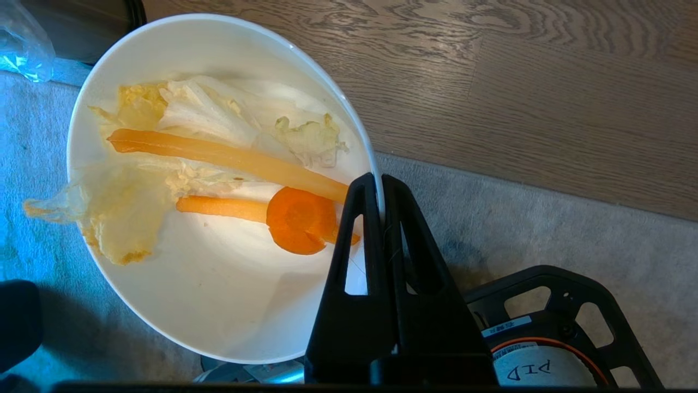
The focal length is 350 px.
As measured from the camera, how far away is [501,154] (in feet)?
2.31

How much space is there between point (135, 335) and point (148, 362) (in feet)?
0.29

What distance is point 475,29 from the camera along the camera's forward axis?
665 mm

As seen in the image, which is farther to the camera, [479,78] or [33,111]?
[33,111]

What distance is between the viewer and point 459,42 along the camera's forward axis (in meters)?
0.68

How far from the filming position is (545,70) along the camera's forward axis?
0.66 meters

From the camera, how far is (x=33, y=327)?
3.337 ft

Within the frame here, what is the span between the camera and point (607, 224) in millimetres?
691

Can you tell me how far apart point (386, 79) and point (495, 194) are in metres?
0.33

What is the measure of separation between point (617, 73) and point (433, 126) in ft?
1.12

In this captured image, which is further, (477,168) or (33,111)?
(33,111)

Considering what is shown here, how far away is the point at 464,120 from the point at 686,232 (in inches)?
18.80

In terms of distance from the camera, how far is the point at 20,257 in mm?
1006

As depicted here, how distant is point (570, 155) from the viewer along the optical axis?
0.68m

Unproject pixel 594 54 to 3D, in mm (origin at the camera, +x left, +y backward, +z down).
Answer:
(-451, -636, -263)

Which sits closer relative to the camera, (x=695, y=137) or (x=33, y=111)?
(x=695, y=137)

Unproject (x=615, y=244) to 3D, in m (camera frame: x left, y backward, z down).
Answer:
(-0.536, -0.695, 0.095)
